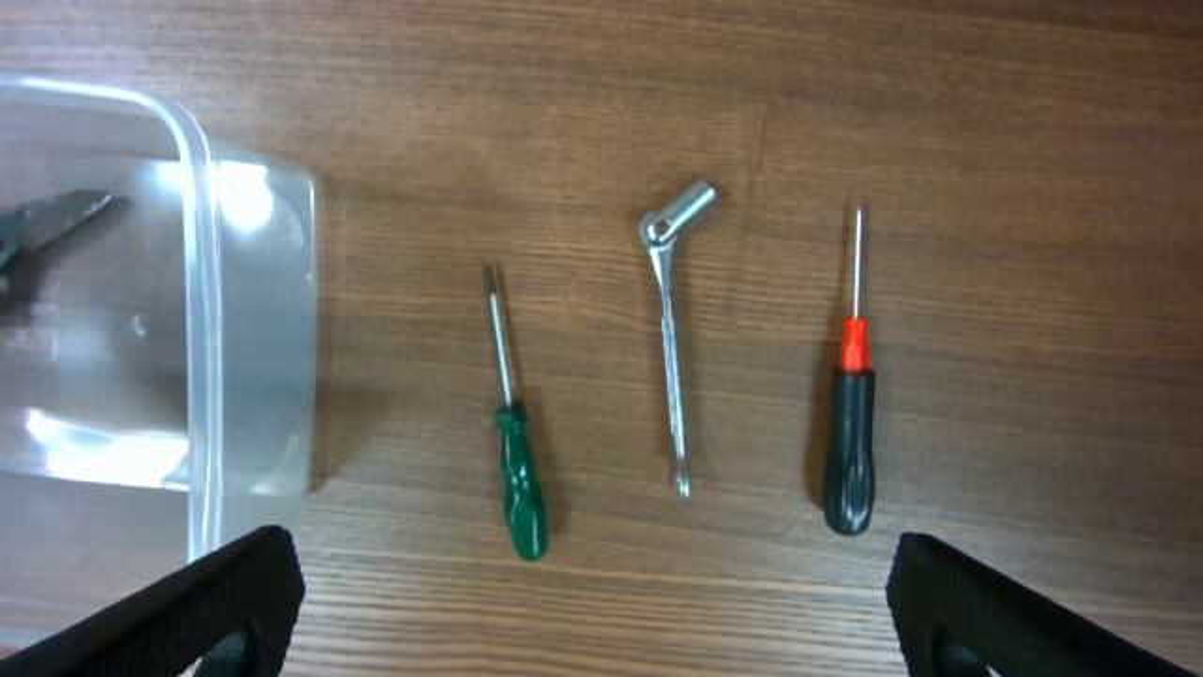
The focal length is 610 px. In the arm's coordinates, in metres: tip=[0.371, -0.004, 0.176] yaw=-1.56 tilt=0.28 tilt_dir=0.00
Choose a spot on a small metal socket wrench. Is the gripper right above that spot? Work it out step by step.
Small metal socket wrench: at (662, 226)
Going straight down, the gripper lands at: (597, 352)
Error right in the image: about 0.028 m
Error up in the image: about 0.057 m
Image right, in the arm's axes = (cos(yaw), sin(yaw)) = (cos(-1.56), sin(-1.56)) = (0.011, -1.000)
Image up, in the arm's axes = (-sin(yaw), cos(yaw)) = (1.000, 0.011)
Move = error right * image right + error up * image up = 0.028 * (0.011, -1.000) + 0.057 * (1.000, 0.011) = (0.057, -0.027) m
Goal = tip + move = (0.371, -0.004) + (0.057, -0.027) = (0.428, -0.031) m
Distance to move = sqrt(0.057^2 + (-0.027)^2) = 0.063 m
Lined up (within 0.02 m)? 0.063 >= 0.02, so no
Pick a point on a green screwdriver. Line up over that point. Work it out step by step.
Green screwdriver: at (523, 497)
Going straight down, the gripper lands at: (597, 352)
Error right in the image: about -0.034 m
Error up in the image: about -0.066 m
Image right, in the arm's axes = (cos(yaw), sin(yaw)) = (cos(-1.56), sin(-1.56)) = (0.011, -1.000)
Image up, in the arm's axes = (-sin(yaw), cos(yaw)) = (1.000, 0.011)
Move = error right * image right + error up * image up = -0.034 * (0.011, -1.000) + (-0.066) * (1.000, 0.011) = (-0.066, 0.033) m
Goal = tip + move = (0.371, -0.004) + (-0.066, 0.033) = (0.305, 0.029) m
Distance to move = sqrt((-0.066)^2 + 0.033^2) = 0.074 m
Already lined up (within 0.02 m)? 0.074 >= 0.02, so no
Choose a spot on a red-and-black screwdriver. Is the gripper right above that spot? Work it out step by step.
Red-and-black screwdriver: at (850, 480)
Going straight down, the gripper lands at: (597, 352)
Error right in the image: about 0.112 m
Error up in the image: about -0.054 m
Image right, in the arm's axes = (cos(yaw), sin(yaw)) = (cos(-1.56), sin(-1.56)) = (0.011, -1.000)
Image up, in the arm's axes = (-sin(yaw), cos(yaw)) = (1.000, 0.011)
Move = error right * image right + error up * image up = 0.112 * (0.011, -1.000) + (-0.054) * (1.000, 0.011) = (-0.053, -0.113) m
Goal = tip + move = (0.371, -0.004) + (-0.053, -0.113) = (0.318, -0.117) m
Distance to move = sqrt((-0.053)^2 + (-0.113)^2) = 0.125 m
Lined up (within 0.02 m)? 0.125 >= 0.02, so no
